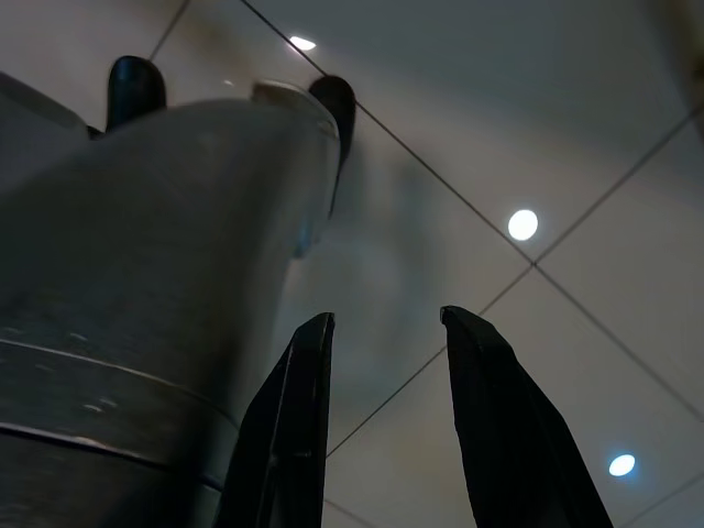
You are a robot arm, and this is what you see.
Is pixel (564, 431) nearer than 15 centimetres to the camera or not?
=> yes
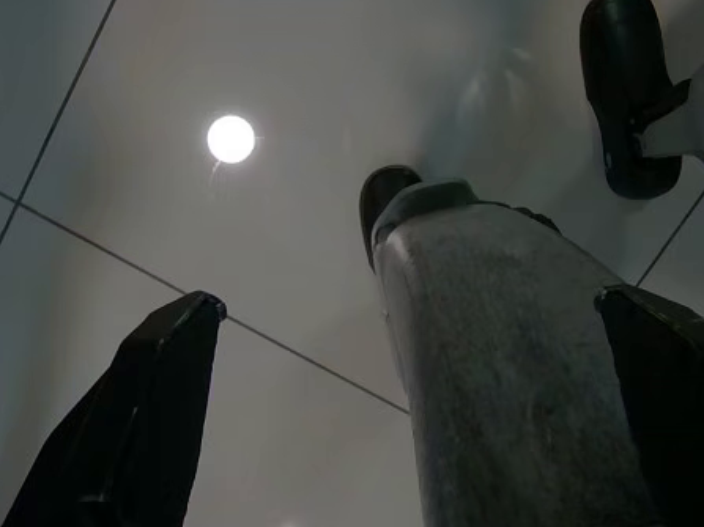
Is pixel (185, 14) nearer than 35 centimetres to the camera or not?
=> no
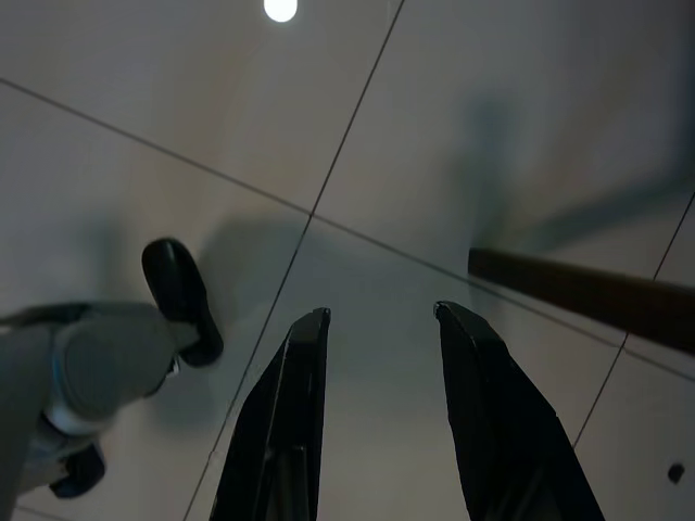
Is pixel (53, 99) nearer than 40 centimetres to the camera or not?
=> no
